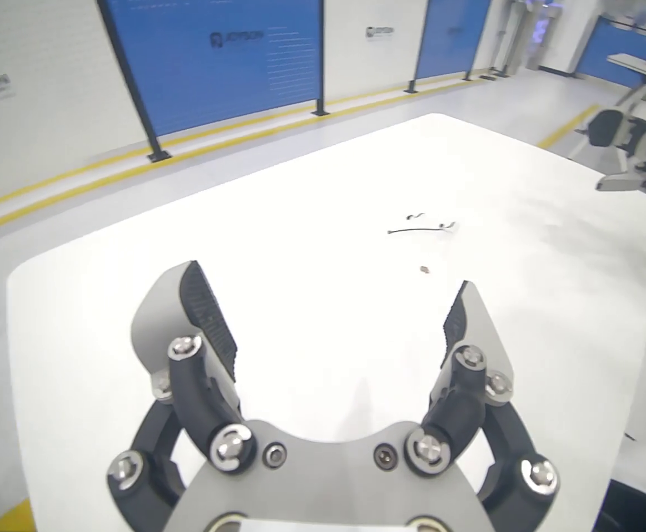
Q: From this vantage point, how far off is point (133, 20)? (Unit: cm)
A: roughly 131.7 cm
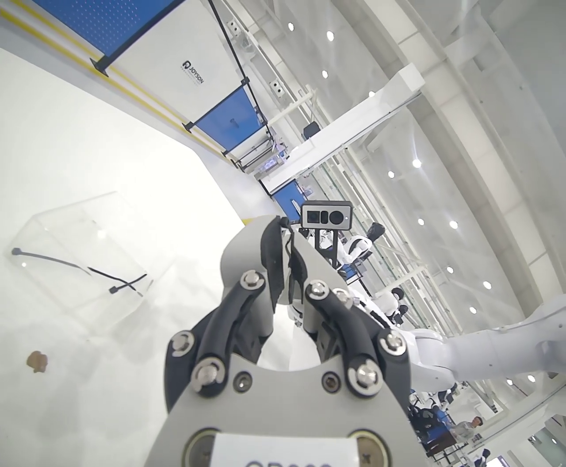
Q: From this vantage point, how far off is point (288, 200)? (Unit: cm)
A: roughly 571.6 cm
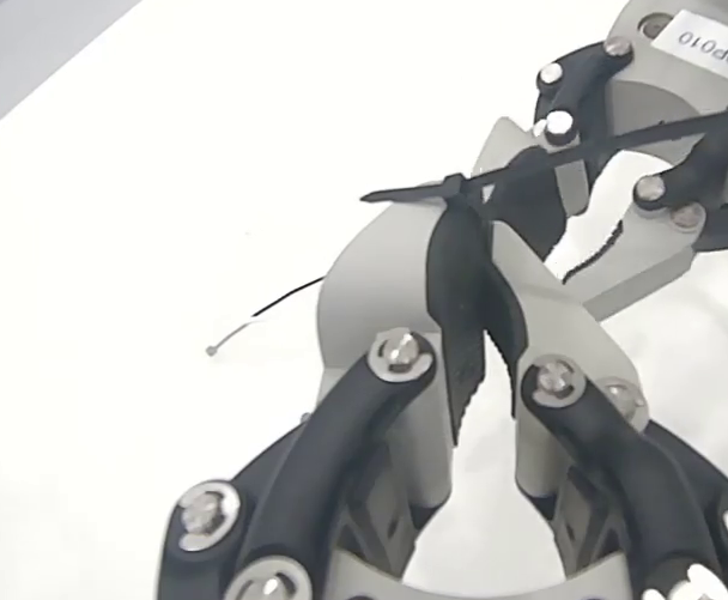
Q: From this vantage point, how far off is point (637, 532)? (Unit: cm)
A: roughly 6.2 cm
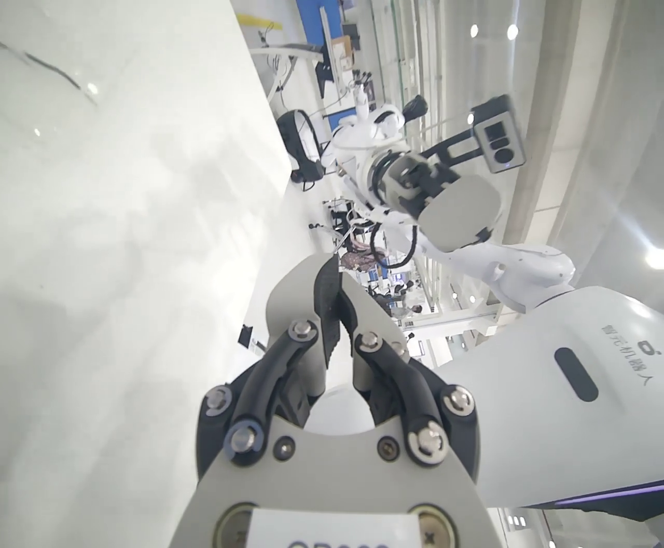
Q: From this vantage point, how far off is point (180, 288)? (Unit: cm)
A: roughly 22.5 cm
